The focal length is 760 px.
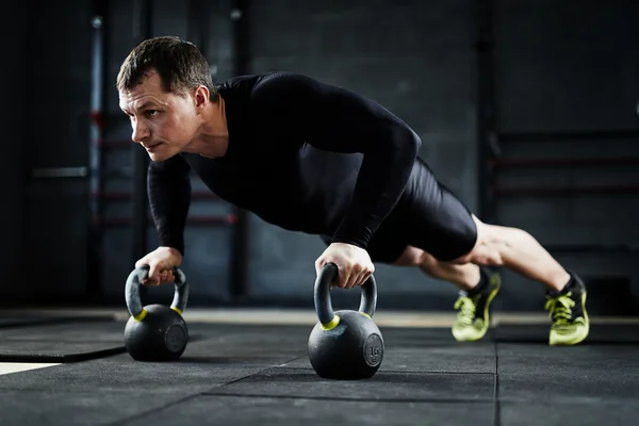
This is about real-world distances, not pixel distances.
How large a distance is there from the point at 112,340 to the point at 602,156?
157 inches

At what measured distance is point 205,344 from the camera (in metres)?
2.75

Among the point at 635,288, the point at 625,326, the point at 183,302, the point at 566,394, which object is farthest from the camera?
the point at 635,288

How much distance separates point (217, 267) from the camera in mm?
5910

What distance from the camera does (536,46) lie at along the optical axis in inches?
222

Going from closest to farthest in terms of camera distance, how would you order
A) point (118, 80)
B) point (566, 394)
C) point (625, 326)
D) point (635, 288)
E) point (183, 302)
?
point (566, 394) < point (118, 80) < point (183, 302) < point (625, 326) < point (635, 288)

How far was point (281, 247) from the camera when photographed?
5859 millimetres

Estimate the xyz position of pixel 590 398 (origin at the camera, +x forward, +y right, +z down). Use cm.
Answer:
(148, 52, 36)

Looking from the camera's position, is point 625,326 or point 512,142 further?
point 512,142

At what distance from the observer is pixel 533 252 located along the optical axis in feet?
8.38

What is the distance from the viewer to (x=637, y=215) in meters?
5.41

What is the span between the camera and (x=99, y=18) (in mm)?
6172

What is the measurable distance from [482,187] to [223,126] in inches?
148

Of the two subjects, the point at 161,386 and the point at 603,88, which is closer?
the point at 161,386

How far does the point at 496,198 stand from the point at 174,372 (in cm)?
407

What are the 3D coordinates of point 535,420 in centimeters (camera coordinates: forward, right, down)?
(126, 36, 34)

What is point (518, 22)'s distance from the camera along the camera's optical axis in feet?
18.6

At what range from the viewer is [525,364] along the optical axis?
81.3 inches

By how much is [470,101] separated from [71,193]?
3.25 meters

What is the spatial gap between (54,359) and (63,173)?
14.2 feet

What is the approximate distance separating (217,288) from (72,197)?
1441mm

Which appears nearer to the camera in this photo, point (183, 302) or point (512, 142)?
point (183, 302)

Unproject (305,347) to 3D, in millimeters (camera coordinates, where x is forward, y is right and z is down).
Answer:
(2629, -50, 464)
